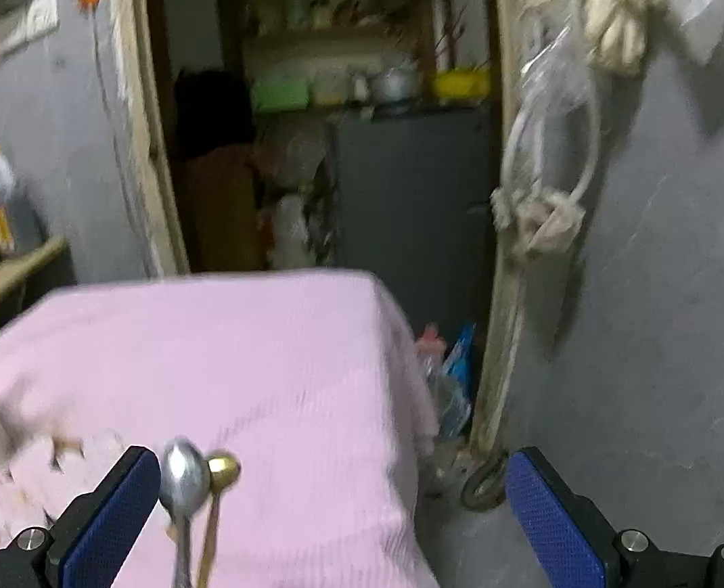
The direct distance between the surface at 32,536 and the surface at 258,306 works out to 37.3 cm.
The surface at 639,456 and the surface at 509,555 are 46.3 cm apart.
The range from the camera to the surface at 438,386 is 113.0 cm.
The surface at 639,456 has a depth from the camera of 52.0 cm.
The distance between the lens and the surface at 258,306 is 42.2 cm.
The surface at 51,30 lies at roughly 52.0 cm from the camera.
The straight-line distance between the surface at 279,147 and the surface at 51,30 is 135.8 cm.
